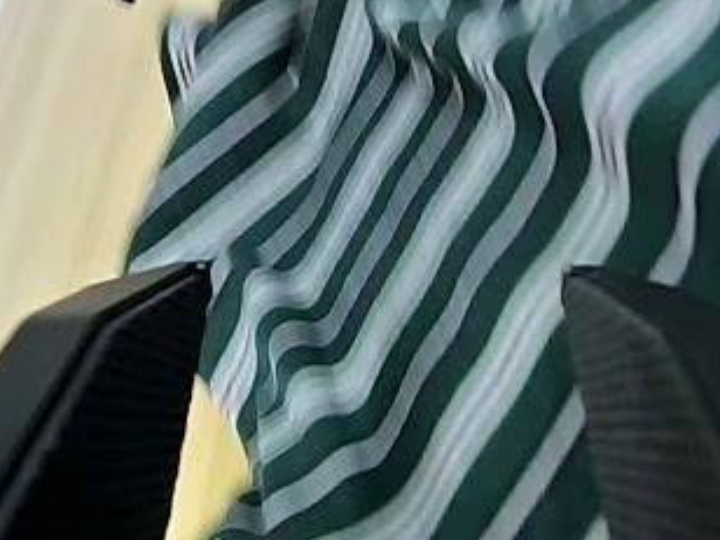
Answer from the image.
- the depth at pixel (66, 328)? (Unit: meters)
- 0.072 m.
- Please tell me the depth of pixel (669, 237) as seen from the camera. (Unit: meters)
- 0.134 m.
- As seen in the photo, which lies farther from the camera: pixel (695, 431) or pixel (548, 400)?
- Pixel (548, 400).
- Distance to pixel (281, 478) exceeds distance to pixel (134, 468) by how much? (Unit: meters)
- 0.108 m.
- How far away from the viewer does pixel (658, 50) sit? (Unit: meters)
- 0.142 m.
